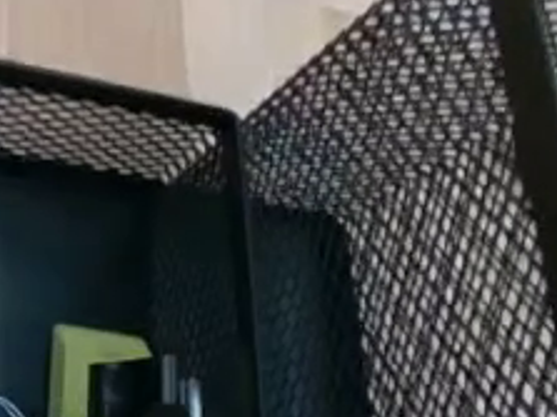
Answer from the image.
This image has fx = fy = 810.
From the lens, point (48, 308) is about 0.161 metres away.
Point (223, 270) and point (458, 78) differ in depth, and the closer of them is point (458, 78).
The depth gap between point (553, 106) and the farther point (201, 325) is 0.053 metres.
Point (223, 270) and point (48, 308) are 0.038 metres apart.
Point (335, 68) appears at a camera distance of 0.144 metres.
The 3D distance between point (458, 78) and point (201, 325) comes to 0.066 metres.
